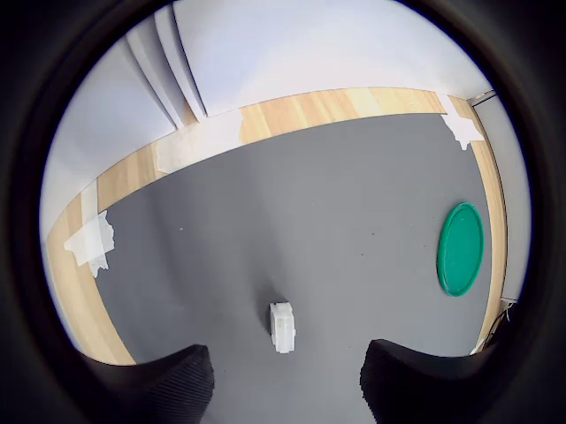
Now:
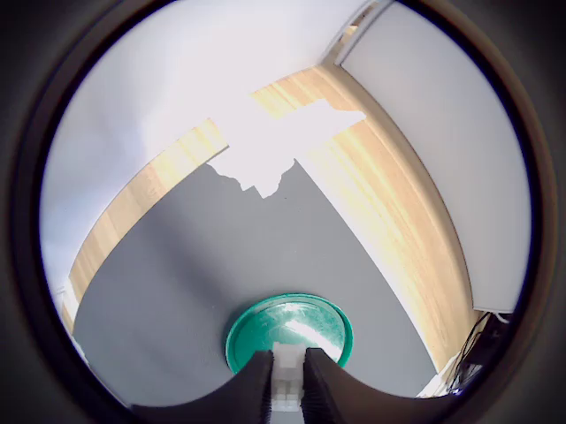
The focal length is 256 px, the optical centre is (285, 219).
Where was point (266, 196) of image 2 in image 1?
[463, 149]
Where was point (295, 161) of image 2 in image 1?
[468, 142]
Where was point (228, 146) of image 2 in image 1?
[446, 113]
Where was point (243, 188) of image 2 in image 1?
[455, 139]
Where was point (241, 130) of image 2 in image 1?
[449, 110]
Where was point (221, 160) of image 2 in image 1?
[445, 118]
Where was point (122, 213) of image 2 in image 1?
[387, 100]
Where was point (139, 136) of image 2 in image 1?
[427, 74]
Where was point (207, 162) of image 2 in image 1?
[439, 114]
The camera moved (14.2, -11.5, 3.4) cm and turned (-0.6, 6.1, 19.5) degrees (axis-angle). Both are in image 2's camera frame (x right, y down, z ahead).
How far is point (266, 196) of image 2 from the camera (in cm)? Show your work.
In image 1: (463, 149)
Lens distortion: too large to triangulate
Depth by eye ~ 15.6 cm
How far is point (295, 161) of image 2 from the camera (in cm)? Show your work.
In image 1: (468, 142)
Lens distortion: too large to triangulate
Depth by eye ~ 16.3 cm
